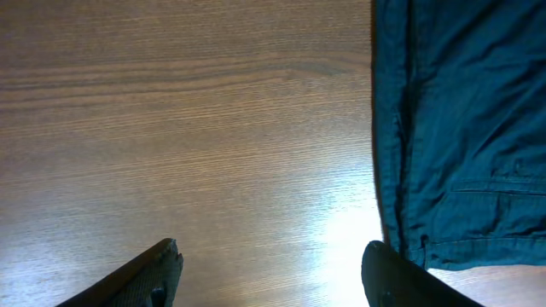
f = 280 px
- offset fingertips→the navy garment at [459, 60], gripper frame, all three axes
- 18.9 cm right, 4.2 cm up, 22.1 cm forward
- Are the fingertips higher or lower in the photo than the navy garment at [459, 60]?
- lower
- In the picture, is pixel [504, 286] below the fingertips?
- yes
